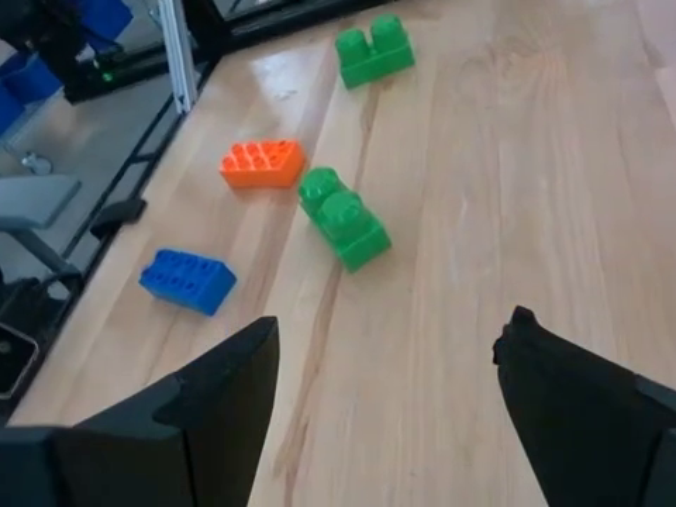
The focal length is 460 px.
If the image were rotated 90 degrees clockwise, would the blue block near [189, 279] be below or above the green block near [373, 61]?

above

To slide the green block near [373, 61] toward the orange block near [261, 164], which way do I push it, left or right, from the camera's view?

left

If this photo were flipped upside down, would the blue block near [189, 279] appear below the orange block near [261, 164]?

no

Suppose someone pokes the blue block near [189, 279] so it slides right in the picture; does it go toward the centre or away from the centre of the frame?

toward the centre

